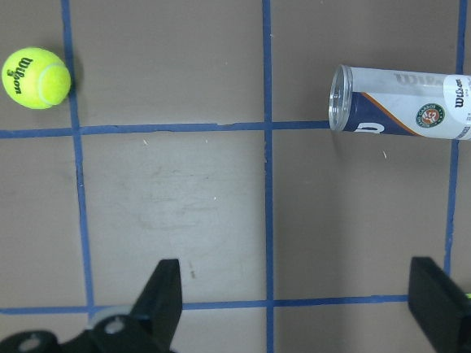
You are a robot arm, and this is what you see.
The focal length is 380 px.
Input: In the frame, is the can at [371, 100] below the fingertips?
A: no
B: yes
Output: A
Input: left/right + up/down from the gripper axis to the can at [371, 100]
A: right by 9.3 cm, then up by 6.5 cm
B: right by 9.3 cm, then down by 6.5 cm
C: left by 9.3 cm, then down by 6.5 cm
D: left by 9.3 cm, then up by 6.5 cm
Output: A
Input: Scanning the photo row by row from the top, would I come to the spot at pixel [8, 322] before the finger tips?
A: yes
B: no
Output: B
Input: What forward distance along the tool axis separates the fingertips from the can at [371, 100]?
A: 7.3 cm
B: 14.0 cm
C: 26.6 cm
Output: C
